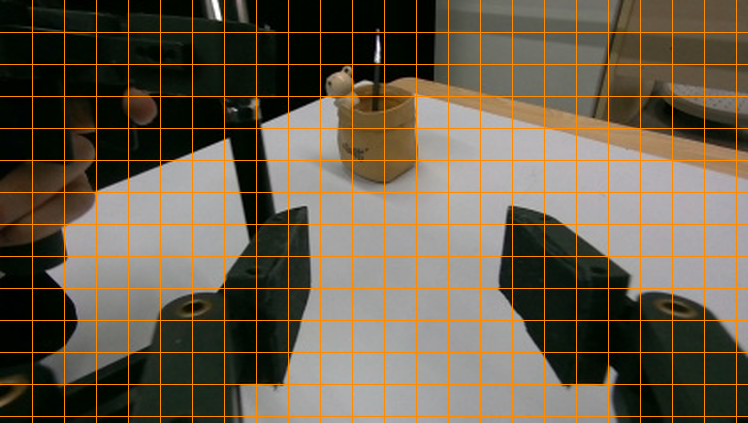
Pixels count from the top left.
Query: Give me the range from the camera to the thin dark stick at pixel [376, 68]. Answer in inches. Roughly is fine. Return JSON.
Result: {"estimate_in": 15}
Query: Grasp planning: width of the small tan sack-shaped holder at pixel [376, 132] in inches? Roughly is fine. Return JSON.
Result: {"estimate_in": 3}
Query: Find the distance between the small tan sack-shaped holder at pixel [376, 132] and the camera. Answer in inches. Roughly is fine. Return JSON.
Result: {"estimate_in": 14}
